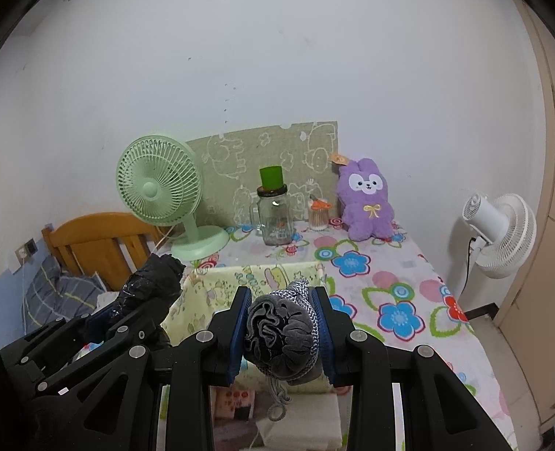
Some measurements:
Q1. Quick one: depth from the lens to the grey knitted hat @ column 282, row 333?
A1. Approx. 89 mm

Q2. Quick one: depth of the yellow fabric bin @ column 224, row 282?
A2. Approx. 325 mm

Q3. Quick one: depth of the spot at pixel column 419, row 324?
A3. Approx. 276 mm

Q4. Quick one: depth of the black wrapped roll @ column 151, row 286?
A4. Approx. 132 mm

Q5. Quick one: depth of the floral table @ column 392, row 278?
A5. Approx. 383 mm

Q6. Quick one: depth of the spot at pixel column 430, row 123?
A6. Approx. 516 mm

